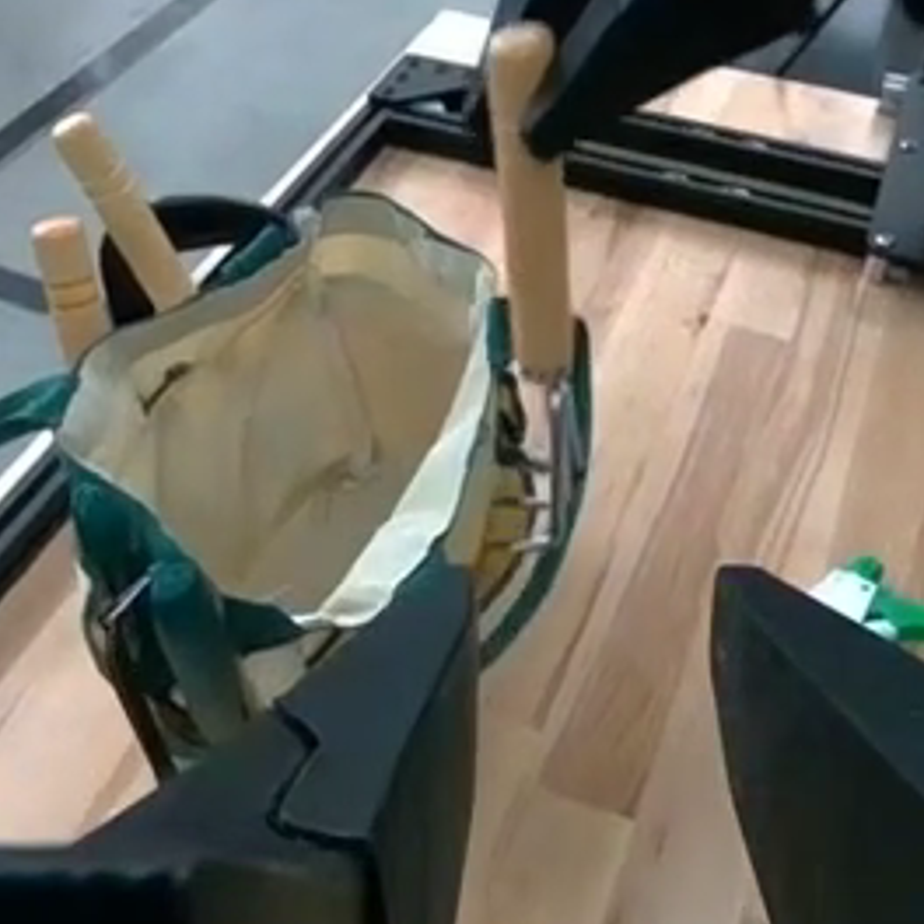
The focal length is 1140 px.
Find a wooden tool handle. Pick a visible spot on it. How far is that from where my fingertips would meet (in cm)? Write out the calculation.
Where the fingertips would meet: pixel (603, 638), depth ~ 11.0 cm
Wooden tool handle: pixel (57, 236), depth ~ 37.1 cm
Ahead = object depth - fingertip depth = 37.1 - 11.0 = 26.1 cm
Right of the fingertips ~ -15.5 cm
Down from the fingertips ~ -8.6 cm
Distance = sqrt(ahead**2 + right**2 + down**2) = sqrt(26.1**2 + (-15.5)**2 + (-8.6)**2) = 31.6 cm
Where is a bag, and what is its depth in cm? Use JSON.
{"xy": [292, 418], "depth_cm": 47.9}
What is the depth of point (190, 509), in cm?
43.7
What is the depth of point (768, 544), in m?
0.509
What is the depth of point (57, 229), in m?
0.371
